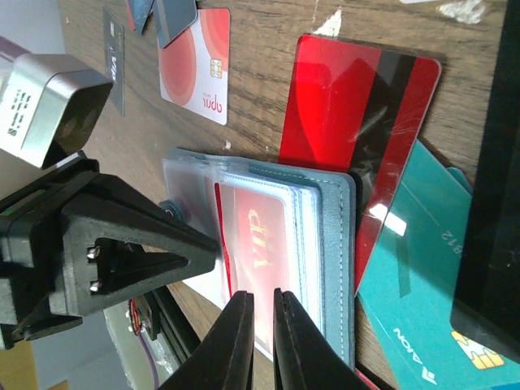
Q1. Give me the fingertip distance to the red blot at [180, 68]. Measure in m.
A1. 0.155 metres

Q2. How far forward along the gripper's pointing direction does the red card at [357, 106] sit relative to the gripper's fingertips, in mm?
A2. 32 millimetres

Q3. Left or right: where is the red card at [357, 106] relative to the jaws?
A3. right

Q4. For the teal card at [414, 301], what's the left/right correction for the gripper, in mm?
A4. 48 millimetres right

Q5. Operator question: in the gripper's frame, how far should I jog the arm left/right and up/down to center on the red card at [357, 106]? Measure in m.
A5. 0.030 metres right; 0.054 metres up

